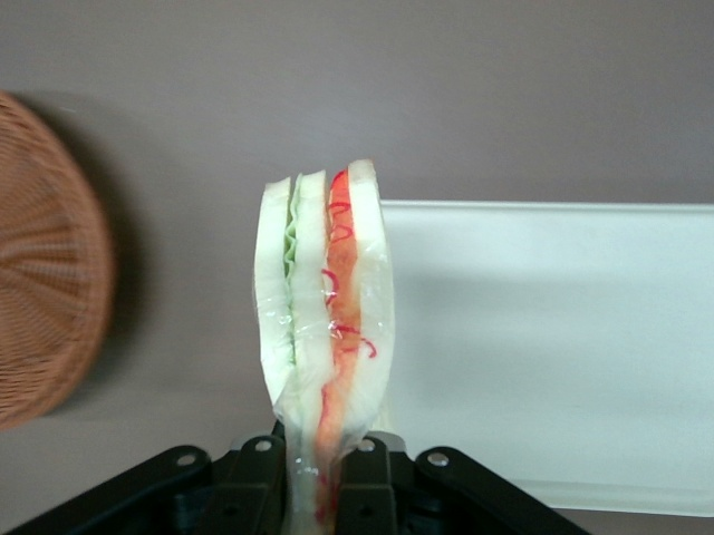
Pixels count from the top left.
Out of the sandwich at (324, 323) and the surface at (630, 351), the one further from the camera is the surface at (630, 351).
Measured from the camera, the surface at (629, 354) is 35.9 cm away.
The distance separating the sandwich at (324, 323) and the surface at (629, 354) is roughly 32.6 cm.
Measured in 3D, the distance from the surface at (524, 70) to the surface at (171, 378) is 39.8 cm.
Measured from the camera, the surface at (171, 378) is 39.5 cm away.
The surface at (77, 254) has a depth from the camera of 36.5 cm.
